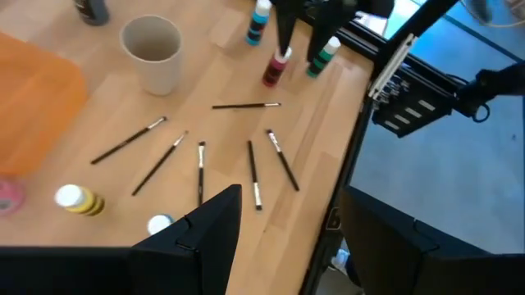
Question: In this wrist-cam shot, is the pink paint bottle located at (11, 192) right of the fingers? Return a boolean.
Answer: False

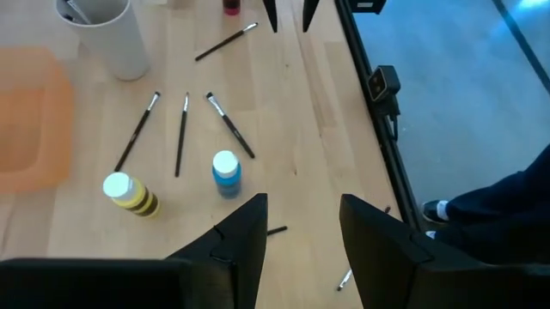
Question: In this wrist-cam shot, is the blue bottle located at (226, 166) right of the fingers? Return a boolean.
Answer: False

